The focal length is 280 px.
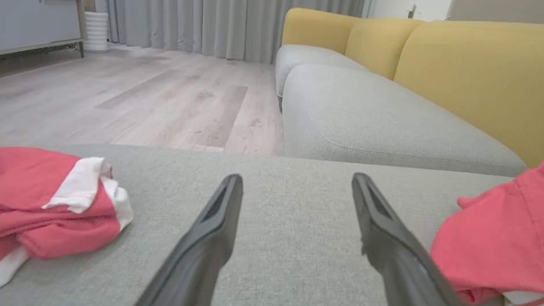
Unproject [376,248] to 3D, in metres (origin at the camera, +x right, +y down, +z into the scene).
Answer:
(0.031, 0.029, 0.081)

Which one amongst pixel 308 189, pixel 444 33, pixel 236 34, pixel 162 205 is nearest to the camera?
pixel 162 205

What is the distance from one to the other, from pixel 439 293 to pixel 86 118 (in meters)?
1.64

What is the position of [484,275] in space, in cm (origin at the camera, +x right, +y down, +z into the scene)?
(15.3, 8.8, 18.4)

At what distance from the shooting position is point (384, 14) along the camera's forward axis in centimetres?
264.5

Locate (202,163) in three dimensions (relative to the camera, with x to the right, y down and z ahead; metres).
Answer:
(-0.090, 0.014, 0.375)

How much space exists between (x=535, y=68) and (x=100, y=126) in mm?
1636

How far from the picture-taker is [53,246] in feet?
0.66

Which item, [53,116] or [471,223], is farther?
[53,116]

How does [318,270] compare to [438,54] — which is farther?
[438,54]

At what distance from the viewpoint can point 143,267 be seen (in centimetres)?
21.4

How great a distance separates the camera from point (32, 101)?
152.3 cm

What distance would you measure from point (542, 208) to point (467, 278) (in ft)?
0.28

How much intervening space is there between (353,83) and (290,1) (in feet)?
8.86

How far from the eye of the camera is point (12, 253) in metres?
0.21

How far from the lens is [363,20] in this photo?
2.36 metres

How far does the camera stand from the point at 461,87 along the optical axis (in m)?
0.99

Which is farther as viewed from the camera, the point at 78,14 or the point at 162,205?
the point at 78,14

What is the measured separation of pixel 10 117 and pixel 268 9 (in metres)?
2.82

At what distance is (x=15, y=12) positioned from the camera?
1807 millimetres

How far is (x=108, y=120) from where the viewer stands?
1410mm

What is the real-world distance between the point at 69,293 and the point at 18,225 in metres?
0.06

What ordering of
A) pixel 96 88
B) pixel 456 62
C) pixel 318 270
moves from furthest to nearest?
pixel 96 88, pixel 456 62, pixel 318 270
